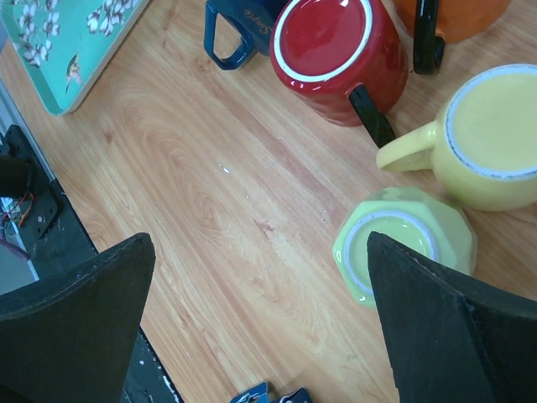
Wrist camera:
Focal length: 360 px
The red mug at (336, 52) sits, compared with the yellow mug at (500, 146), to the left in the photo.
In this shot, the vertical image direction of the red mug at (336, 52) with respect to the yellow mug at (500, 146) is up.
